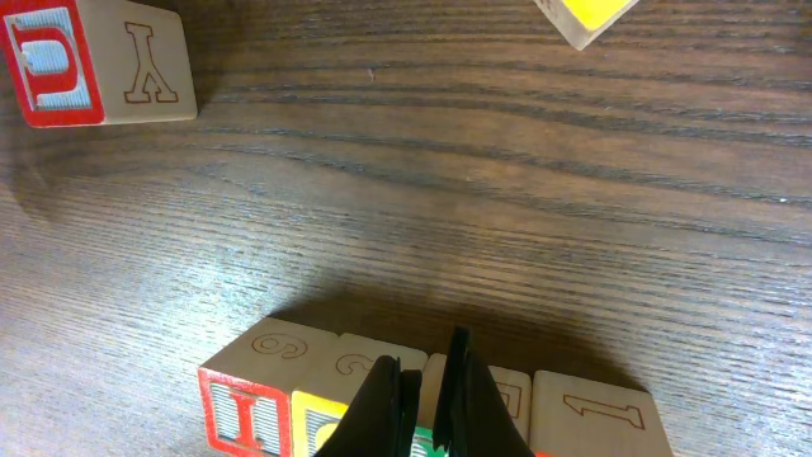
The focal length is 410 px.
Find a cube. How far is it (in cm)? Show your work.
Pixel: (596, 419)
Edge pixels: (532, 412), (658, 419)
Size in the image = √((658 - 532)² + (419 - 412)²) = 126 px
Physical size ≈ 3.1 cm
Depth = focal length · physical size / size in the image = 410 · 3.1 / 126 = 10.1 cm
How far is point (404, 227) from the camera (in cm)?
11.6
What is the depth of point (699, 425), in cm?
10.6
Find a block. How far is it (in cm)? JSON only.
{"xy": [97, 56], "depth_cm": 9.7}
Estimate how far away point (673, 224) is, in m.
0.094
